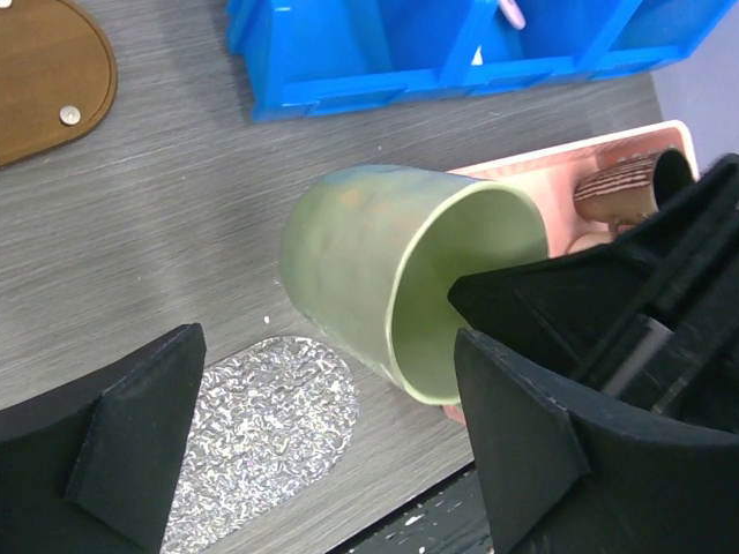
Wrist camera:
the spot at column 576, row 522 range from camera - 7.8 centimetres
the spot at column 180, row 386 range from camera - 12.5 centimetres
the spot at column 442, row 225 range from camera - 23.7 centimetres
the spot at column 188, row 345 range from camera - 13.2 centimetres
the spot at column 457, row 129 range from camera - 46.4 centimetres
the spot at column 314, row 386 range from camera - 39.1 centimetres
